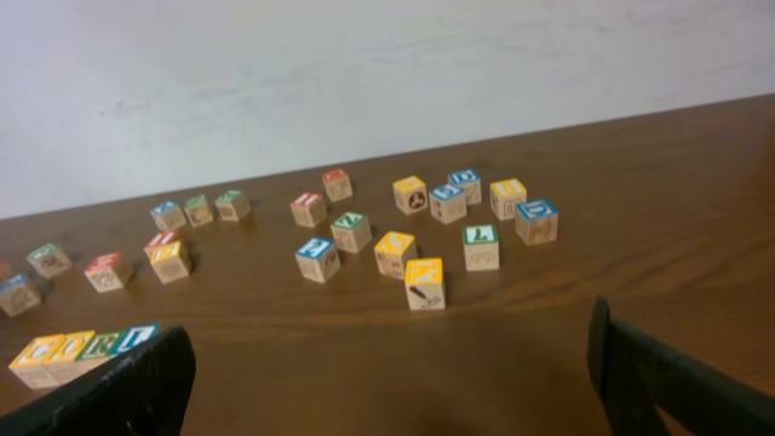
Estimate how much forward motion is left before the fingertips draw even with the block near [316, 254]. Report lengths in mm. 252 mm more.
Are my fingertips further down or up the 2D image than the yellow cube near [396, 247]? In the 2D image, the fingertips appear further down.
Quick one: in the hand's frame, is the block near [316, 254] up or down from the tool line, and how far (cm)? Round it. Move 12 cm down.
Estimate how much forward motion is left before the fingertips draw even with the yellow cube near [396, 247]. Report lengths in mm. 244 mm more.
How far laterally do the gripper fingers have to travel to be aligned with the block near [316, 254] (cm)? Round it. It's 7 cm left.
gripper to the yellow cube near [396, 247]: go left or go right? Right, judging by the image.
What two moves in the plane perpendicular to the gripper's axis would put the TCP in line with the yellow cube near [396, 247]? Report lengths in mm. Go 10 mm right and 105 mm down.
